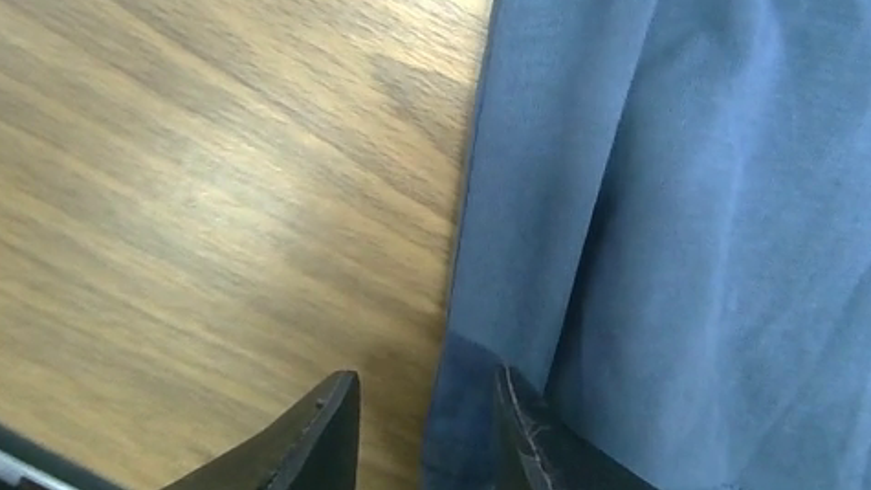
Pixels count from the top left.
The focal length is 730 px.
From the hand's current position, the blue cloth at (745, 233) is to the right.
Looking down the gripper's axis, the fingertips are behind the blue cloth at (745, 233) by 25 millimetres.
